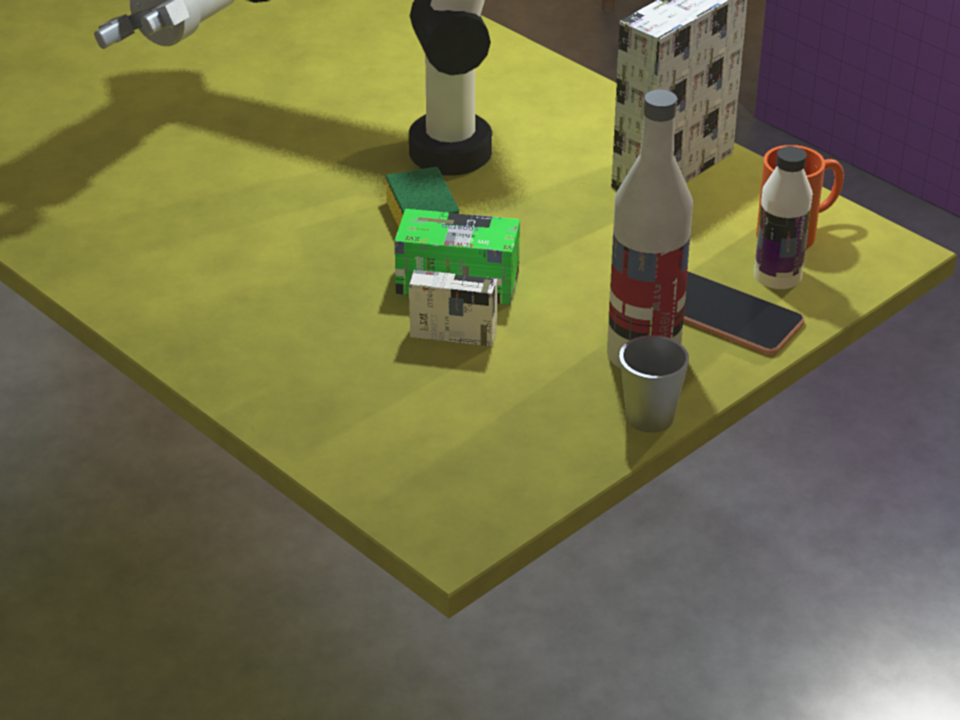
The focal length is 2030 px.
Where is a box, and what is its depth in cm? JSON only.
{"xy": [458, 248], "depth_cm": 211.7}
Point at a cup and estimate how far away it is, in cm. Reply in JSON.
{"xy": [652, 381], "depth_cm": 193.7}
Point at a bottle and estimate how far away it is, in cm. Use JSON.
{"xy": [784, 222], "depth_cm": 212.4}
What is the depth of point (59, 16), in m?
2.645
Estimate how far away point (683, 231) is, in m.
1.967
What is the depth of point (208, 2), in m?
2.244
